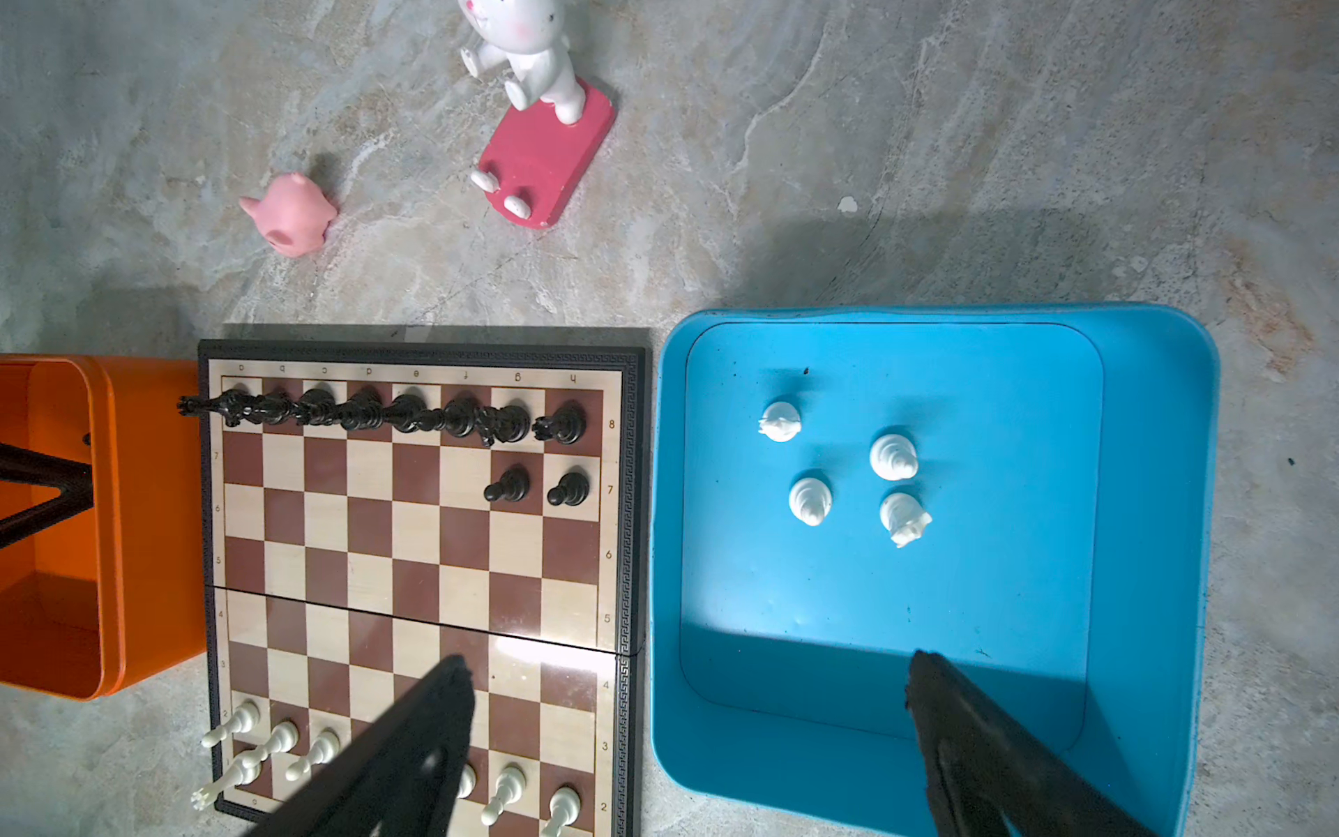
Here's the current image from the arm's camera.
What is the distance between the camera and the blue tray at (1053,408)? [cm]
20.5
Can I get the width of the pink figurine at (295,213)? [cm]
3.8
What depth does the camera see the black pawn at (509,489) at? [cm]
23.4
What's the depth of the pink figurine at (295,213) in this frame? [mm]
261
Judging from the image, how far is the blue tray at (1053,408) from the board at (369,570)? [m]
0.357
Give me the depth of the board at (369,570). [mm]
269
